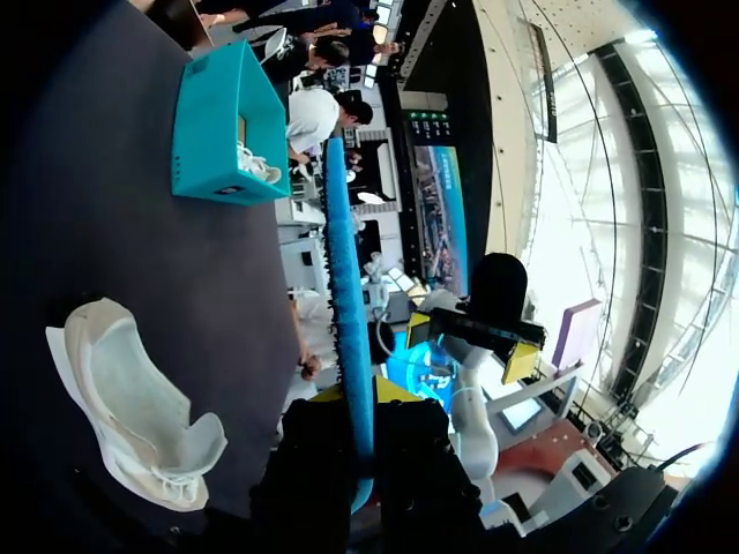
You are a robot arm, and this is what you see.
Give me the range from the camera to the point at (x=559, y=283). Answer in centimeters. It's about 380.0 cm away.
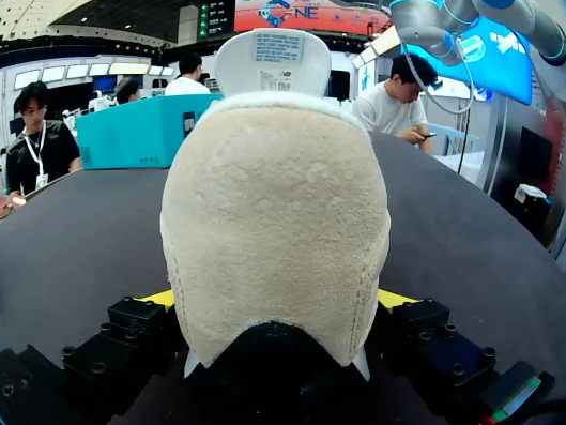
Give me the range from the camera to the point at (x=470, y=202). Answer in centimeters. It's about 28.5 cm away.
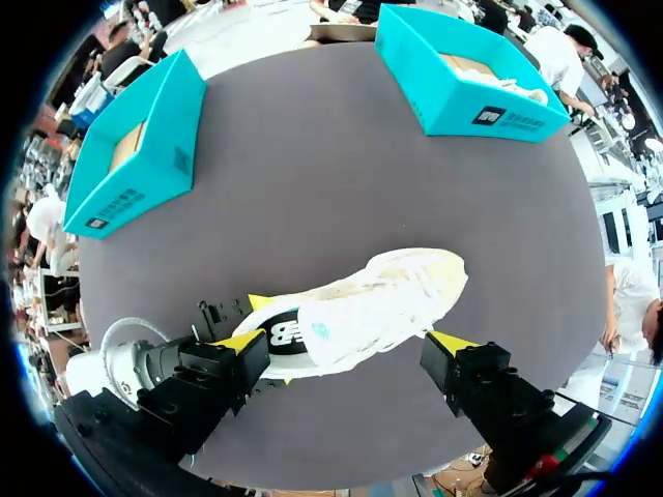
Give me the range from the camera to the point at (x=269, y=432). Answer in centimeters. It's about 26.1 cm away.
